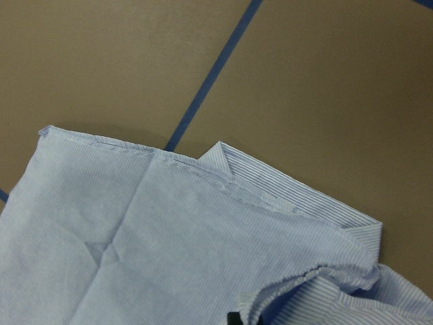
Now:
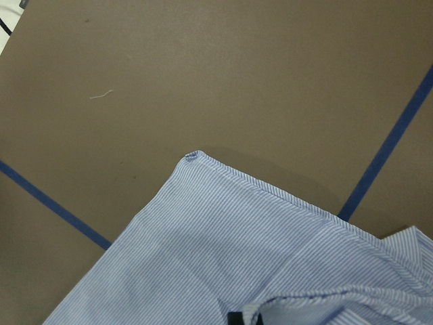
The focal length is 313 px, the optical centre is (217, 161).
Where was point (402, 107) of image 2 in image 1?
[216, 62]
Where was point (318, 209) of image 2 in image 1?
[144, 147]
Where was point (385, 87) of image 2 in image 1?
[203, 45]
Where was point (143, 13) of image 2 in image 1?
out of view
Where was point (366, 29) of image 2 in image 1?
out of view
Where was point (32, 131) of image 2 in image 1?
out of view
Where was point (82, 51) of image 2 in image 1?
out of view
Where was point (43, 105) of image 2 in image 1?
out of view
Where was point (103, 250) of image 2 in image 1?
out of view
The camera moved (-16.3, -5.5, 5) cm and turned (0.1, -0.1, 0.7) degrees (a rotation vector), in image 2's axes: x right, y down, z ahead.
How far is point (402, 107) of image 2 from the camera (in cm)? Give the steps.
Match in image 1: (216, 62)
Lens distortion: small
Corrected for the turn = (216, 62) rotated by (-0.1, 0.1, -0.7) degrees = (215, 63)
Disparity in x = 215 − 402 = -187 px
Pixels from centre = 215 − 217 = -2 px
Depth = (focal length × move right − pixels from centre × move ahead) ÷ disparity = (313 × (-16.3) − (-2) × 5) ÷ (-187) = (-5101.9 − (-10)) ÷ (-187) = -5091.9 ÷ (-187) = 27.2 cm
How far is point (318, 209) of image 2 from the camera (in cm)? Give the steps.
Match in image 1: (144, 147)
Lens distortion: small
Corrected for the turn = (144, 147) rotated by (-0.1, 0.1, -0.7) degrees = (144, 148)
Disparity in x = 144 − 318 = -174 px
Pixels from centre = 144 − 217 = -73 px
Depth = (focal length × move right − pixels from centre × move ahead) ÷ disparity = (313 × (-16.3) − (-73) × 5) ÷ (-174) = (-5101.9 − (-365)) ÷ (-174) = -4736.9 ÷ (-174) = 27.2 cm
